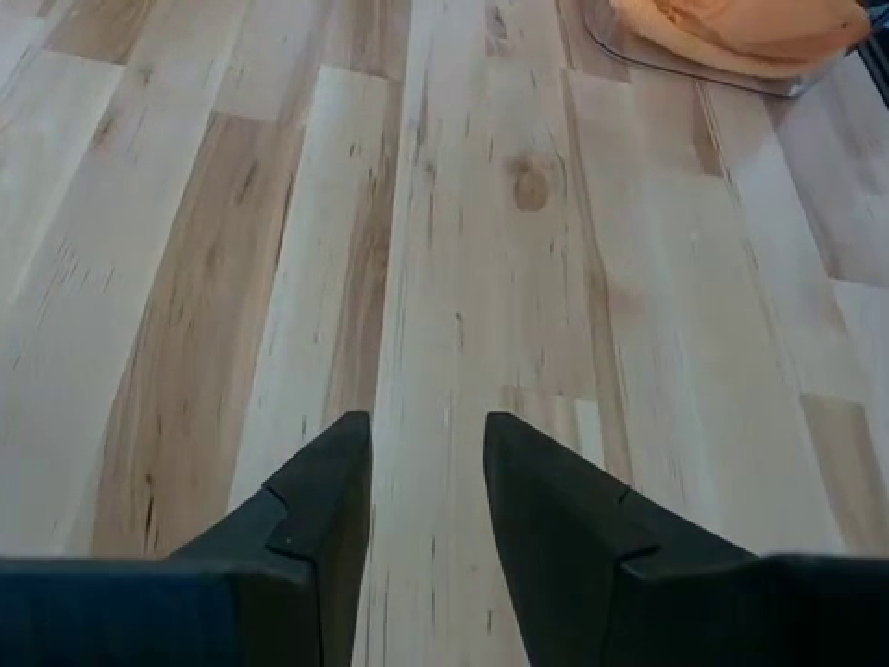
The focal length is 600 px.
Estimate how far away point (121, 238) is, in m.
0.23
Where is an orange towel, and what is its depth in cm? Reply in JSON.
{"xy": [760, 37], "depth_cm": 34.5}
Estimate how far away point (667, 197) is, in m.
0.30
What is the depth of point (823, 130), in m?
0.36
